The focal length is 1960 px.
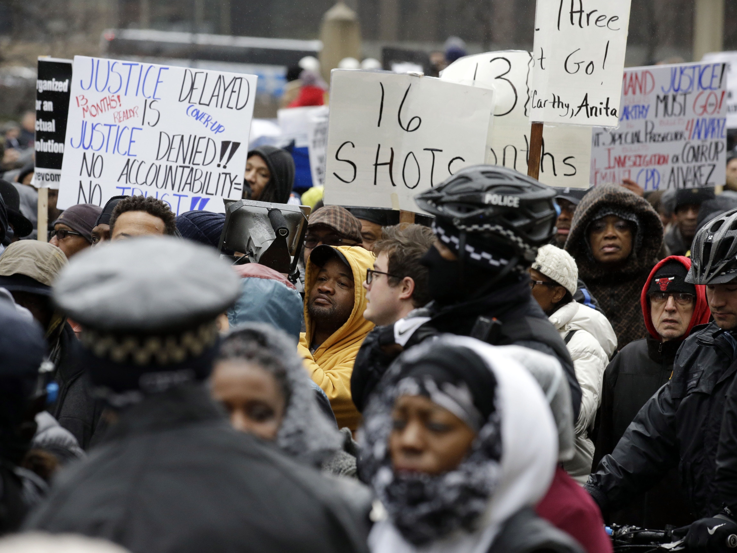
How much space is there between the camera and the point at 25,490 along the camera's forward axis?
4.34 meters

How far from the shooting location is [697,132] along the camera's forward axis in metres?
15.3

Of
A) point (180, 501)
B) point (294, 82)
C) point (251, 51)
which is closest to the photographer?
point (180, 501)

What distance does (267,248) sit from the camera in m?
9.13

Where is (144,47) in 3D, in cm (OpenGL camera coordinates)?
(-800, 818, -7001)

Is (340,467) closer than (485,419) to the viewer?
No

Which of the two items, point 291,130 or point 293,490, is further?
point 291,130

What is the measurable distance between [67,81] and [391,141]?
3.58 meters

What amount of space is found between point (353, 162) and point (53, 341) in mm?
3170

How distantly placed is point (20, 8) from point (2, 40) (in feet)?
53.0

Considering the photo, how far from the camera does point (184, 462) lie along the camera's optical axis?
10.5 feet

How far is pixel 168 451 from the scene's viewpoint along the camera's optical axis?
3242 millimetres

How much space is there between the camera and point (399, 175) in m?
10.5

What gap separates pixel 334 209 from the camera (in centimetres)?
1126

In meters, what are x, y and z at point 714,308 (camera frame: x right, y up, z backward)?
(1.38, -0.13, -7.82)

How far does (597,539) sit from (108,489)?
201cm

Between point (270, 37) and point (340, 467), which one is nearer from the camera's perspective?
point (340, 467)

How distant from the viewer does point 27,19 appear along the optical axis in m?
59.0

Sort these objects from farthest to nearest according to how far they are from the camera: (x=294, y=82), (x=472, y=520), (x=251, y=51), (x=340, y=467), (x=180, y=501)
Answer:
(x=251, y=51)
(x=294, y=82)
(x=340, y=467)
(x=472, y=520)
(x=180, y=501)

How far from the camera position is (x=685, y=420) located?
25.5 feet

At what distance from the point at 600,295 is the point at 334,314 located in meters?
3.37

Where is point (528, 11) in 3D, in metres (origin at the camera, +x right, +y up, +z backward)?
(5.18, 8.60, -63.57)

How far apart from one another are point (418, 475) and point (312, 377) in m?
4.13
